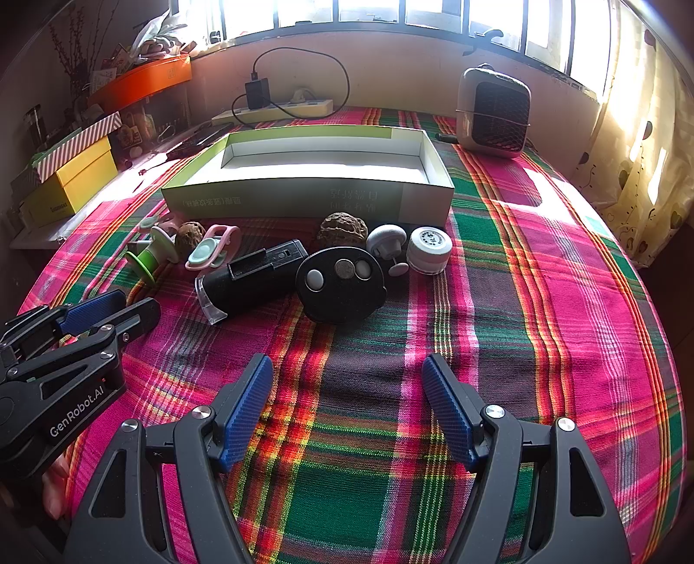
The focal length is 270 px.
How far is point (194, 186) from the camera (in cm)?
18.0
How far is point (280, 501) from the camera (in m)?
0.082
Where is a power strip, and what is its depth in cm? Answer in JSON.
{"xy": [314, 108], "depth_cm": 41.3}
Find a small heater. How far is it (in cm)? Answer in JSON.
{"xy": [492, 110], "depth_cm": 26.0}
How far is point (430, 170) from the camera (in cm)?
23.1
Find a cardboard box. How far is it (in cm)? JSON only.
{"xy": [234, 169], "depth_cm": 26.9}
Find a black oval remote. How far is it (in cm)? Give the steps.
Pixel: (341, 286)
Edge pixels: (298, 294), (383, 275)
Span in pixels = sqrt((383 - 298)^2 + (294 - 275)^2) = 87 px
True span: about 4.6 cm
Depth = focal length * true span / span in pixels = 270 * 4.6 / 87 = 14.3 cm
